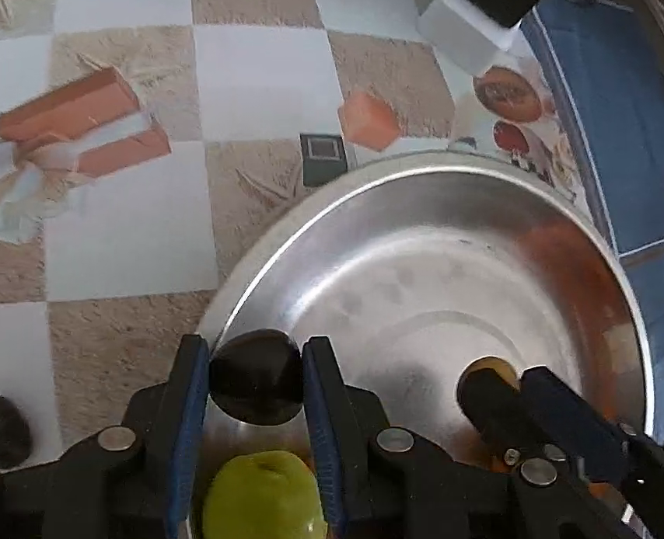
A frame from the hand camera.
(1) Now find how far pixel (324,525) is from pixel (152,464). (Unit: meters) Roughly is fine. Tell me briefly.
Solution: A straight line from pixel (152,464) to pixel (324,525) would be 0.08 meters long.
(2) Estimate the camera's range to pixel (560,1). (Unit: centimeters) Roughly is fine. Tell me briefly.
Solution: Pixel (560,1) has a depth from the camera of 31 centimeters.
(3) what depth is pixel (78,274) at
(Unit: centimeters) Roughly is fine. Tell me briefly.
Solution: Pixel (78,274) sits 16 centimeters from the camera.
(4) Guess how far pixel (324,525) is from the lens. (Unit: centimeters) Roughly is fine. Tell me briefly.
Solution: Pixel (324,525) appears at a camera distance of 13 centimeters.
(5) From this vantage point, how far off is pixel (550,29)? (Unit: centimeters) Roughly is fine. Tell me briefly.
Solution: From where the picture was taken, pixel (550,29) is about 29 centimeters away.
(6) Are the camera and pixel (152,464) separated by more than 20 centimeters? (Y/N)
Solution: N.
